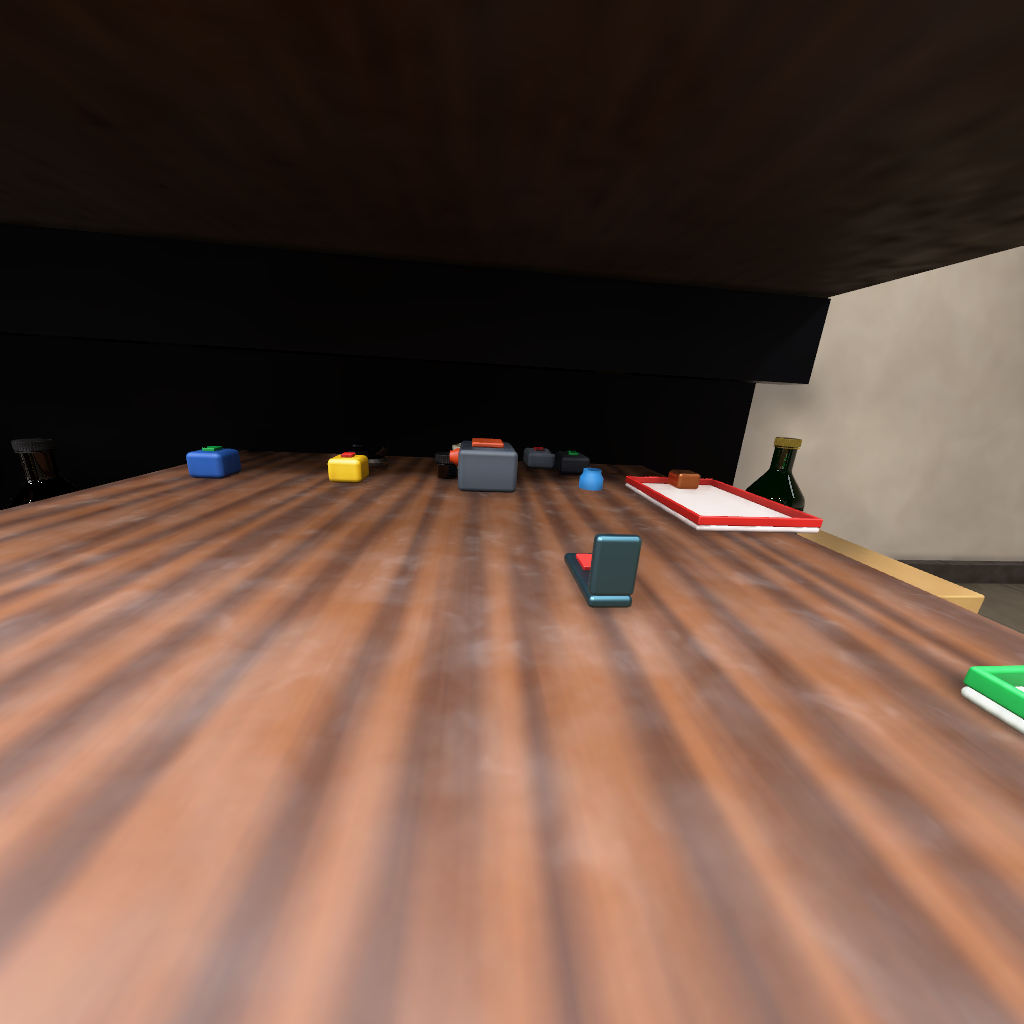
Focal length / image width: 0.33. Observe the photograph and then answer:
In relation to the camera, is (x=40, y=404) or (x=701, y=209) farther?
(x=40, y=404)

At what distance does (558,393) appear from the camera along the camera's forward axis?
1.266 meters

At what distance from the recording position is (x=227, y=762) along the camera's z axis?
0.155 metres

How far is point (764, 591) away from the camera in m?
0.326

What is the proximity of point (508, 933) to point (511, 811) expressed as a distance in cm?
3.4

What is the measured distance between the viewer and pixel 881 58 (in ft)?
1.109

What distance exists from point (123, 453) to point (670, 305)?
1669 millimetres

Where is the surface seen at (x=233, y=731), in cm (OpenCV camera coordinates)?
(-12.2, 9.6, 16.9)

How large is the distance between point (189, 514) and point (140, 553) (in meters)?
0.112

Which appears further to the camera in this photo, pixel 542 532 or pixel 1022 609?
pixel 1022 609

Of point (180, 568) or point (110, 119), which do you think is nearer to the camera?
point (180, 568)

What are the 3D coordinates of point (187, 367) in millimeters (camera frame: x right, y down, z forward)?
(-961, -428, 1145)

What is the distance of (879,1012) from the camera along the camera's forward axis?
3.94 inches

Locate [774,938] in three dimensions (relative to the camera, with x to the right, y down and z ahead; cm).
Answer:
(7.7, 12.4, 11.3)

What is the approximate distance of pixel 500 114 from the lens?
1.418 ft

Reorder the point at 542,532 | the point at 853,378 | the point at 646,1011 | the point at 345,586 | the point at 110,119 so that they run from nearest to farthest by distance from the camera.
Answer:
the point at 646,1011 → the point at 345,586 → the point at 542,532 → the point at 110,119 → the point at 853,378

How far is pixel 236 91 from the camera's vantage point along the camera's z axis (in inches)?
16.54

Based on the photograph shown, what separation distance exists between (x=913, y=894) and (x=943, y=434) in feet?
9.792

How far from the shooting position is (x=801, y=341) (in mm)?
1072

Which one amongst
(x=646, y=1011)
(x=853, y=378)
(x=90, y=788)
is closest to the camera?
(x=646, y=1011)

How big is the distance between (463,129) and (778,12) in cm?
31.6

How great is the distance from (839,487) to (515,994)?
270.9 centimetres

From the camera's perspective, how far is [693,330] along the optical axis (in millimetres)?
1037
